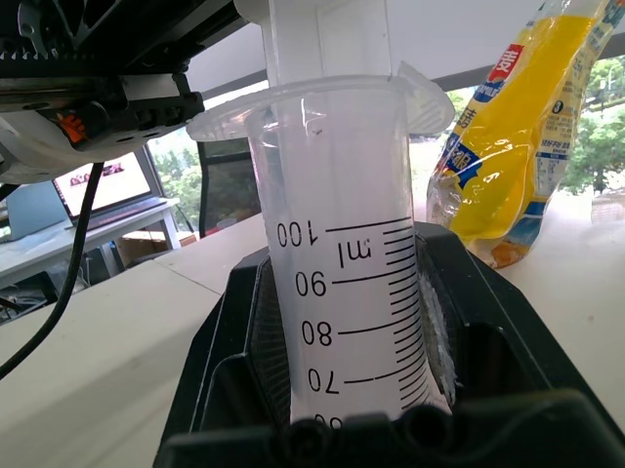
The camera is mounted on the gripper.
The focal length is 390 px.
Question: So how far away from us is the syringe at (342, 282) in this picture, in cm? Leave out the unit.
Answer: 7.4

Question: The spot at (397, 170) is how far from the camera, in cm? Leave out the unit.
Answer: 7.7

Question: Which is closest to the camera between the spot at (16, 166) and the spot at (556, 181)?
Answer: spot at (16, 166)

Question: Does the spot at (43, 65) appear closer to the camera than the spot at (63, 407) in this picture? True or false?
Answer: true

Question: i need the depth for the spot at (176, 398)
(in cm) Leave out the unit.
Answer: 6.0

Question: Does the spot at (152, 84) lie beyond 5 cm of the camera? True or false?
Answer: true

